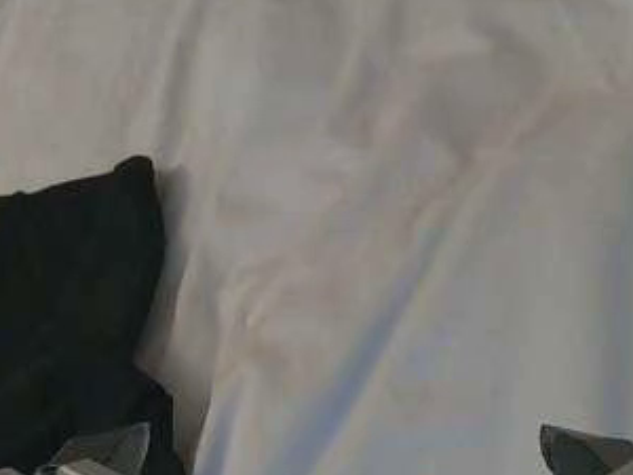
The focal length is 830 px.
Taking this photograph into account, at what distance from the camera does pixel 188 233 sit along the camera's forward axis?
20.91 inches

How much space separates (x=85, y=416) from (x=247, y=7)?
353mm

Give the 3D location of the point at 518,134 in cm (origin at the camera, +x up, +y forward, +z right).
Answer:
(5.2, 41.6, 10.1)

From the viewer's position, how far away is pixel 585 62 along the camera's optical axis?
0.43 metres

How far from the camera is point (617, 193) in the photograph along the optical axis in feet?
1.16

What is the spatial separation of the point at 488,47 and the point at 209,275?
0.21 m

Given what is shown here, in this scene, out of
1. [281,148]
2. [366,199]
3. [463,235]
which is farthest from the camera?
[281,148]

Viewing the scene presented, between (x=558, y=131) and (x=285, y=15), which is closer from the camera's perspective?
(x=558, y=131)

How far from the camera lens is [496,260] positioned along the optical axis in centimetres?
36.6

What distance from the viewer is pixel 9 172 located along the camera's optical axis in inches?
27.67

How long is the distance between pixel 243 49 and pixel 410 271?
0.936 ft

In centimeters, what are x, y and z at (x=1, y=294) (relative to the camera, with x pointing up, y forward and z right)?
(-4.0, 57.5, -22.1)

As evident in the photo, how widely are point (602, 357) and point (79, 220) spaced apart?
383 millimetres

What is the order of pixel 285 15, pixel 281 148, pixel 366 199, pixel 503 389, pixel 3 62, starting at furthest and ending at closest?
pixel 3 62, pixel 285 15, pixel 281 148, pixel 366 199, pixel 503 389

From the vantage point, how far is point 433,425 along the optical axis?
33.3 centimetres

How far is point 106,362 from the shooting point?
44.4 centimetres

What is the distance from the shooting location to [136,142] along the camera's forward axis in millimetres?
626

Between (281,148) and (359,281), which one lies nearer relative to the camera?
(359,281)

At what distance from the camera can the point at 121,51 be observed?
73.7 cm

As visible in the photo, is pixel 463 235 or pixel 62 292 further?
pixel 62 292

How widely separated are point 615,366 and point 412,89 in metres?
0.23

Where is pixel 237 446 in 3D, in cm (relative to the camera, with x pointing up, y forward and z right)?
(-9.7, 38.2, -3.7)

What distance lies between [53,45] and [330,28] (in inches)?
15.47
